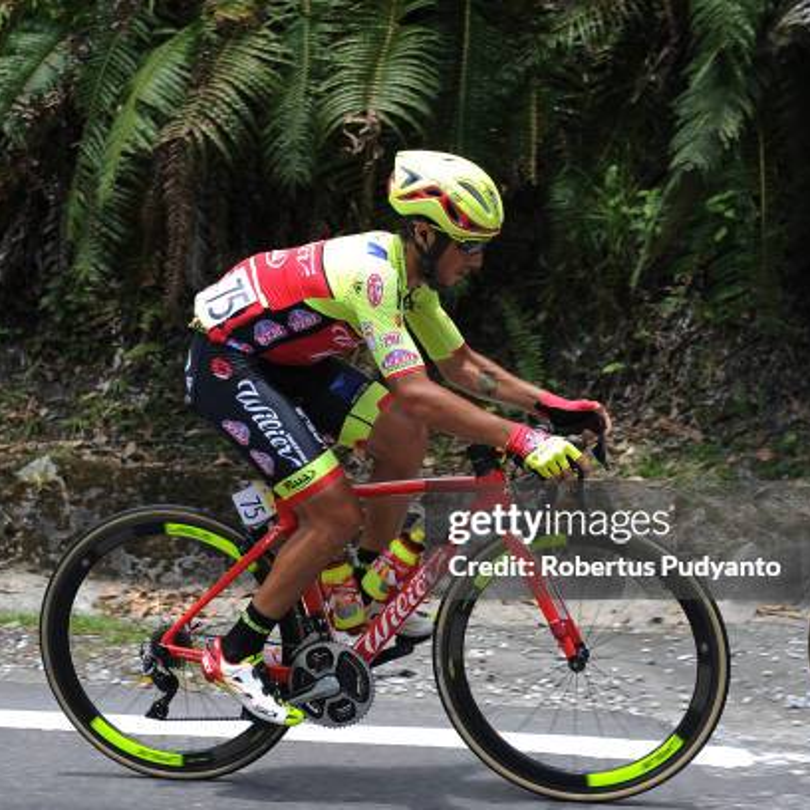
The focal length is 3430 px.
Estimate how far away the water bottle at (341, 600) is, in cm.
1046.9
